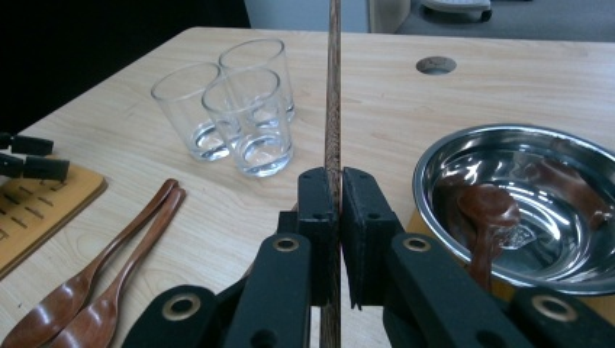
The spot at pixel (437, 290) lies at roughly 0.06 m from the camera.
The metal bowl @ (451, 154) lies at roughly 0.24 m from the camera.
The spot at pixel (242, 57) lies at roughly 0.36 m from the camera.
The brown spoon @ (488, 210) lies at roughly 0.22 m from the camera.
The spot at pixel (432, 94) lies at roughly 0.37 m from the camera.
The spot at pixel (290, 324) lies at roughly 0.05 m from the camera.
